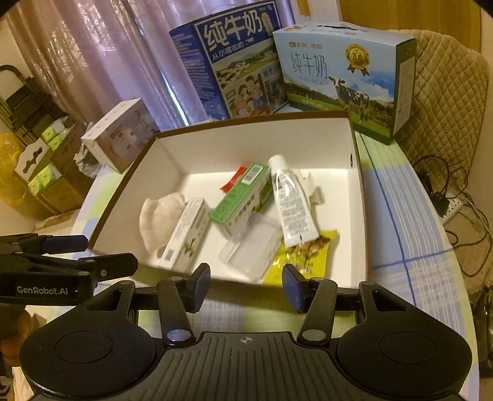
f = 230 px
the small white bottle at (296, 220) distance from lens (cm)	30.5
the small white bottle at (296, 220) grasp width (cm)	4.2
